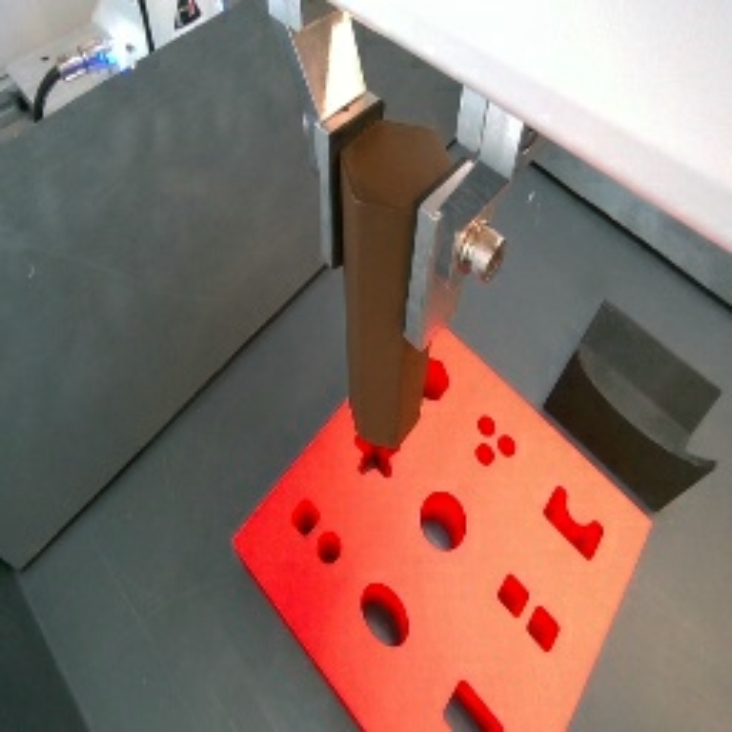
The distance separating pixel (35, 72) and the red block at (433, 587) is roughly 720 millimetres.
Looking through the camera, the red block at (433, 587) is about 319 millimetres away.
Measured point to point, pixel (707, 504) and pixel (178, 567) are 469 millimetres apart.
The straight-line distance between pixel (656, 195) and pixel (132, 384) is 405 millimetres.
Measured from the camera, pixel (707, 504) is 404 millimetres away.
The distance from the camera to pixel (656, 195) comes out to 68 millimetres.
Along the camera's viewing axis, pixel (132, 384) is 390 millimetres out.
By my estimate, pixel (178, 567) is 366 millimetres from the camera.
